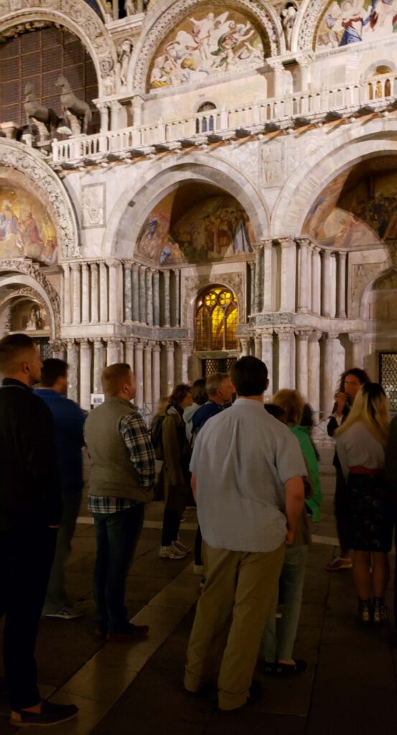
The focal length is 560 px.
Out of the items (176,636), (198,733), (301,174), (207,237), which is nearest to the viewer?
(198,733)

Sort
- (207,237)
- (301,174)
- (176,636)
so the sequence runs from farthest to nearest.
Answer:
(207,237) > (301,174) > (176,636)

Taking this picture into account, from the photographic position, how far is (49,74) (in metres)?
20.9

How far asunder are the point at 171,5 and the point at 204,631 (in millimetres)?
19422

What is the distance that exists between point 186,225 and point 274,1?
695cm

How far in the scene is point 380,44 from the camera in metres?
15.3

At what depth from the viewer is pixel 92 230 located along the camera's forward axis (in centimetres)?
1755

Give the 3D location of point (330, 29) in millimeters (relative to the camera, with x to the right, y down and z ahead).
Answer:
(3772, -9666, 15953)

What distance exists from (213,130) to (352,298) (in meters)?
6.27

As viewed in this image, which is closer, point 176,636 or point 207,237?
point 176,636

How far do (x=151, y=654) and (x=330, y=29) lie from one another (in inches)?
682

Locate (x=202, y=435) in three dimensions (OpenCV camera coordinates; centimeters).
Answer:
(2, 38, 310)

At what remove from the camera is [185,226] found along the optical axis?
1902 centimetres

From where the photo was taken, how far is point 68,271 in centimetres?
1788

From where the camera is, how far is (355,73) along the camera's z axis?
51.3 ft

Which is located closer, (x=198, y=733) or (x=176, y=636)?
(x=198, y=733)

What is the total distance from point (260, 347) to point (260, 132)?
5.80 m

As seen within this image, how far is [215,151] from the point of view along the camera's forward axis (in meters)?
15.9

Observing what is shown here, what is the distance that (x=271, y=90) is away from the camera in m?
16.5

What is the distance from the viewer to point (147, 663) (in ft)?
11.7

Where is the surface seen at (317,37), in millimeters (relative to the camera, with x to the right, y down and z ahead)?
(3427, -9485, 16062)

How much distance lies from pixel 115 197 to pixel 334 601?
14891mm

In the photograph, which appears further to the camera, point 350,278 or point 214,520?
point 350,278
